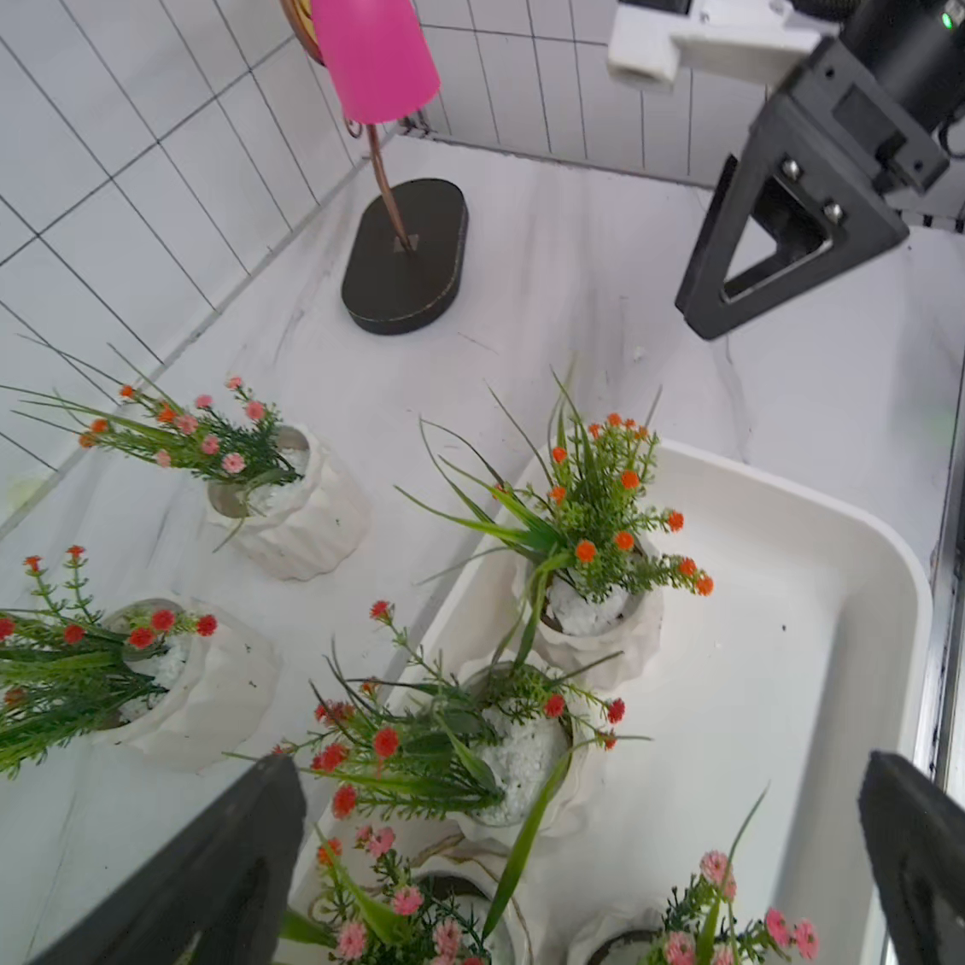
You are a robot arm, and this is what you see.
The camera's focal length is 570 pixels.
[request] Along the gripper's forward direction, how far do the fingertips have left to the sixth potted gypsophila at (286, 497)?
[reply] 26.7 cm
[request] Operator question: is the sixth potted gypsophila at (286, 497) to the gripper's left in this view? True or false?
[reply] True
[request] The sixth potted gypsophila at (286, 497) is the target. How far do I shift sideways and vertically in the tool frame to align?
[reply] Left 18.7 cm, down 10.8 cm
